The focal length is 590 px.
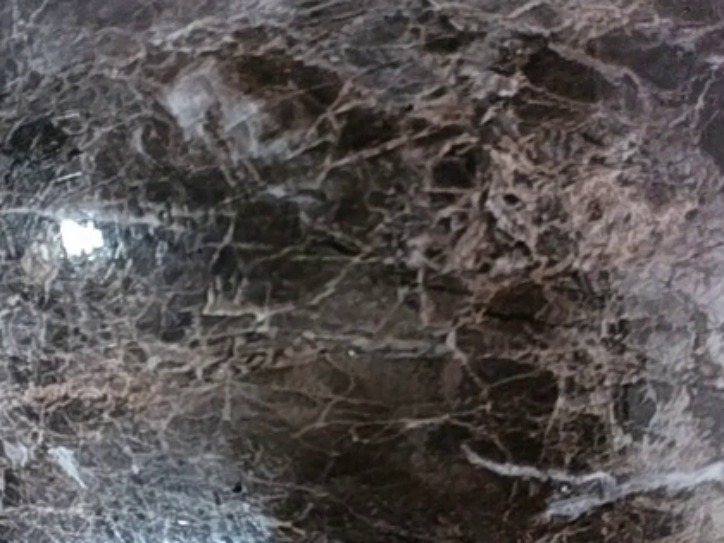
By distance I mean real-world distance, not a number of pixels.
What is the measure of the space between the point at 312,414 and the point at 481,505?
31mm

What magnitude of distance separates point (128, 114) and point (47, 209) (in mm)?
20

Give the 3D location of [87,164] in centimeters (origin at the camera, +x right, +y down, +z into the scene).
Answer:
(-4.2, -1.7, 8.4)

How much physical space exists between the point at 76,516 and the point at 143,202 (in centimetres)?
6.0

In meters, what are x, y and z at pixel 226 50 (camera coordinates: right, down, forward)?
(-0.019, -0.032, 0.080)

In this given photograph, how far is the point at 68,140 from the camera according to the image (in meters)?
0.083

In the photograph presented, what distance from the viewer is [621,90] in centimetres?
7.7

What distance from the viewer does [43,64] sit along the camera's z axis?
81 millimetres

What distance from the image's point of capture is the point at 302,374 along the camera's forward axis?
0.087 m

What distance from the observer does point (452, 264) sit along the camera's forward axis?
0.083 meters

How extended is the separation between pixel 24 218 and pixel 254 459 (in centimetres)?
5.5

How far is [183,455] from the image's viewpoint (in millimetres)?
91

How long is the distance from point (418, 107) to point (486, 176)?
0.013 metres

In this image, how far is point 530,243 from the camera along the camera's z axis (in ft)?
0.268

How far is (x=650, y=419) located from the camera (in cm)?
8.5

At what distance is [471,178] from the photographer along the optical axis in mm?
81

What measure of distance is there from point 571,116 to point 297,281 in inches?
1.81

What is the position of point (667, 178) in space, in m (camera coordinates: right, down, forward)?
(0.045, -0.014, 0.079)
